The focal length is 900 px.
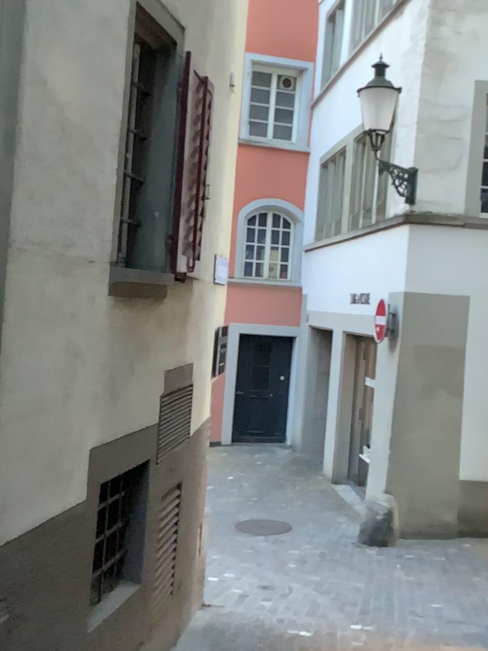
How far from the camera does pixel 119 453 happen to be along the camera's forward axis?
179 inches

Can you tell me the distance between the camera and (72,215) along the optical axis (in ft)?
11.7

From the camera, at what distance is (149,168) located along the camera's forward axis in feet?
15.6

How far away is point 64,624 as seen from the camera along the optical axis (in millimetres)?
3626

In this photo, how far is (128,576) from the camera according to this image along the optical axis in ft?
15.8

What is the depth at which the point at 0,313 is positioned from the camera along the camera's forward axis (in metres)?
3.03

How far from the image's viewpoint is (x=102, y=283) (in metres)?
4.01

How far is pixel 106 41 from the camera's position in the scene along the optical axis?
12.5 ft

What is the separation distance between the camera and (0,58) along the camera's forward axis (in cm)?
290
